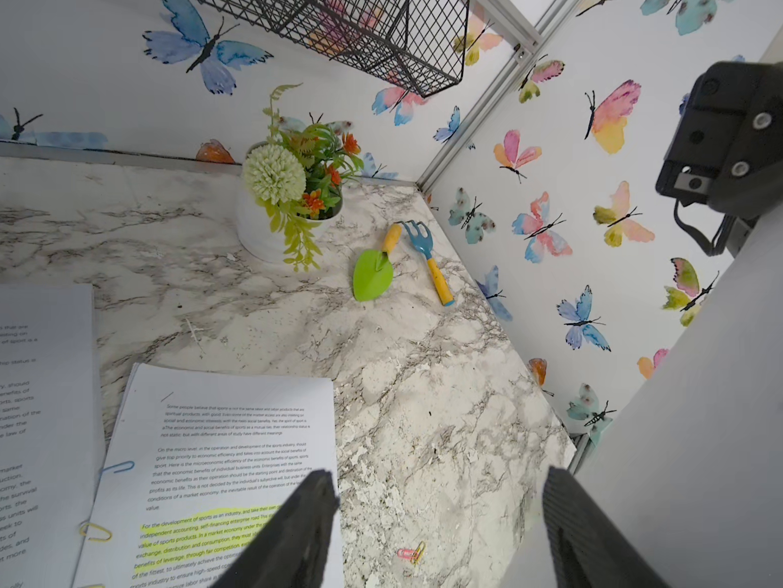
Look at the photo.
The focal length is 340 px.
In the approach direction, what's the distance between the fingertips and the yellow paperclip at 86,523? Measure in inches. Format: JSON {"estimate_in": 3.9}
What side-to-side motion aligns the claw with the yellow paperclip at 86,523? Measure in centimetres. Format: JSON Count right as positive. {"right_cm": -27.5}
